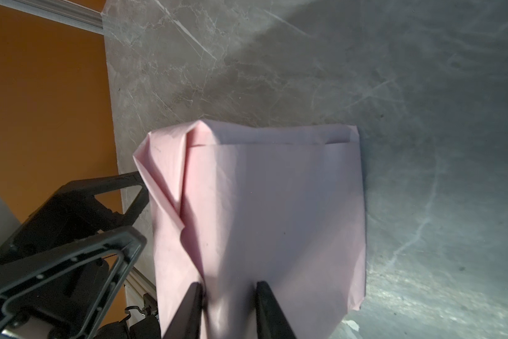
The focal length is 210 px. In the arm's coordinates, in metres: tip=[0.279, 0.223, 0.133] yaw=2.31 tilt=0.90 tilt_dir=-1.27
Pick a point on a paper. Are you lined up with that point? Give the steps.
Paper: pixel (257, 195)
Going straight down, the gripper lands at: (335, 224)
Offset right in the picture ≈ 0.012 m, ignoring height (the point only appears left of the landing spot because of the viewpoint)
Offset up in the picture ≈ 0.043 m
Picture right, in the arm's axes = (cos(yaw), sin(yaw)) = (cos(2.31), sin(2.31)) = (-0.674, 0.739)
Picture up, in the arm's axes = (-sin(yaw), cos(yaw)) = (-0.739, -0.674)
Move = offset right · picture right + offset up · picture up = 0.012 · (-0.674, 0.739) + 0.043 · (-0.739, -0.674) = (-0.040, -0.020) m
New position = tip + move = (0.279, 0.223) + (-0.040, -0.020) = (0.239, 0.203) m
Distance to move = √((-0.040)² + (-0.020)²) = 0.045 m
Lined up (within 0.02 m)? 0.045 ≥ 0.02, so no
